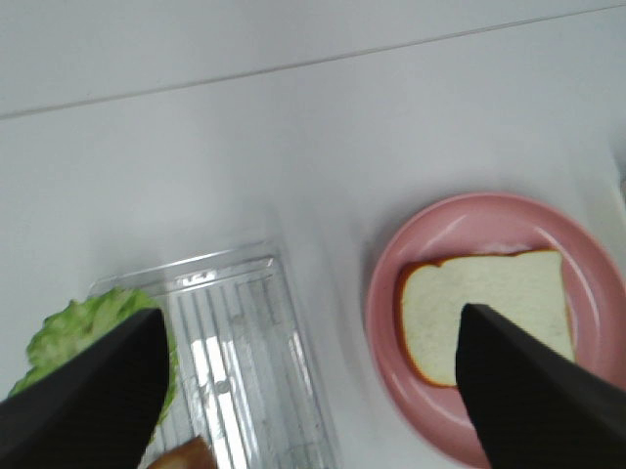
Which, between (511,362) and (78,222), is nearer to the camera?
(511,362)

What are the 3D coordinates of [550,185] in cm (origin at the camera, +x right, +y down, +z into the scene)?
(20.6, -2.4, 41.9)

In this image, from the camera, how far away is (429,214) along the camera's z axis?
375 mm

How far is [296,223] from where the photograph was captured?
39.4cm

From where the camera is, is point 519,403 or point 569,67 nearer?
point 519,403

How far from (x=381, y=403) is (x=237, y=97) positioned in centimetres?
27.4

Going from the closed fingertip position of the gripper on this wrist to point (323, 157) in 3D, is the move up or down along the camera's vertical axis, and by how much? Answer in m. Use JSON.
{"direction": "up", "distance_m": 0.078}

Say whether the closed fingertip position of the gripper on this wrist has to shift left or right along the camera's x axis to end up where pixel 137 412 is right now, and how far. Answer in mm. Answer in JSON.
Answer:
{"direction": "left", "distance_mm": 36}

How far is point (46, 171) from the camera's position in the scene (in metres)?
0.384

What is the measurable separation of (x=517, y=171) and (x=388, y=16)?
0.179 meters

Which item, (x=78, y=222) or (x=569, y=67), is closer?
(x=78, y=222)

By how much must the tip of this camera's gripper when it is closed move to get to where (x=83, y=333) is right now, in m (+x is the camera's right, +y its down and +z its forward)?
(-0.139, 0.042, 0.177)

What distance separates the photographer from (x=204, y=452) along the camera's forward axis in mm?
354

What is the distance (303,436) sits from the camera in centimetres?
36.5

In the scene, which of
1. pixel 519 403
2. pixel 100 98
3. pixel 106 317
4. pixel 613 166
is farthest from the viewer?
pixel 613 166

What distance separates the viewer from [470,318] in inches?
4.38

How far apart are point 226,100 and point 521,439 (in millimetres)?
363

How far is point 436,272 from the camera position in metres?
0.373

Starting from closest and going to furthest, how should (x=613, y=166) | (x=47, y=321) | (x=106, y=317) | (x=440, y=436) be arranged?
1. (x=47, y=321)
2. (x=106, y=317)
3. (x=440, y=436)
4. (x=613, y=166)

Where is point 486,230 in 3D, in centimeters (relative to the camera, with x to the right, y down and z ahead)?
(14.3, 1.4, 39.6)

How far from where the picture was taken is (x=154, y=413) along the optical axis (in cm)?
11.0

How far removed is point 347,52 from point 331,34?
0.071ft

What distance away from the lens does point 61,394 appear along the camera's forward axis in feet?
0.260

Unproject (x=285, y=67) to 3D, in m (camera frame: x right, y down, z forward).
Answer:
(-0.023, -0.127, 0.421)

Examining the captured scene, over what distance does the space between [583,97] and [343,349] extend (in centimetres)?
30.9

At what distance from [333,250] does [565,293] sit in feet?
0.624

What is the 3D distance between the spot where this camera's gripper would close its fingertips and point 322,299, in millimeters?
267
